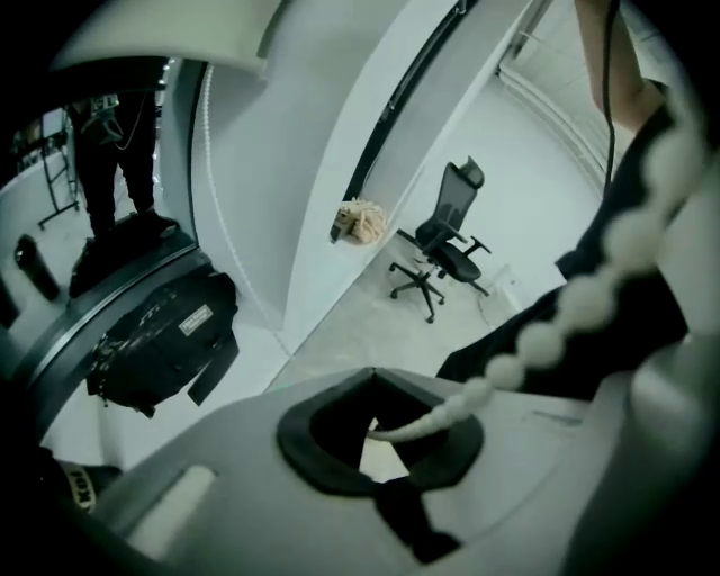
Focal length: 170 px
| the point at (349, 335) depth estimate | 110.2cm |
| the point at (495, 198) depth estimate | 168.7cm |
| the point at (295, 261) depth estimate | 25.4cm |
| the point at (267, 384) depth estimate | 27.5cm |
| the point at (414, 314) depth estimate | 148.1cm |
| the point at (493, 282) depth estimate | 225.8cm |
